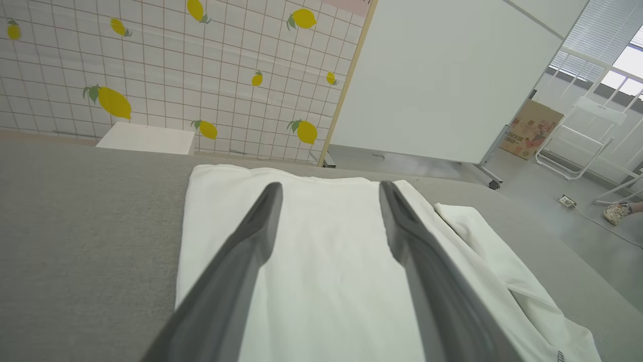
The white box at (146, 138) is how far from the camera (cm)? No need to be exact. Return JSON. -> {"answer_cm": 70}
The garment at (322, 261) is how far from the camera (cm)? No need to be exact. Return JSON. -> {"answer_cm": 25}
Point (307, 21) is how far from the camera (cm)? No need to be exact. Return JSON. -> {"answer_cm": 70}
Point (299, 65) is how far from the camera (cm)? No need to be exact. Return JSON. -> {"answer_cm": 77}
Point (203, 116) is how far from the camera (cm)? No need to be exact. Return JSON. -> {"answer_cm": 78}
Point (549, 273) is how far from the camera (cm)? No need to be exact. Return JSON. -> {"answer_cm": 37}
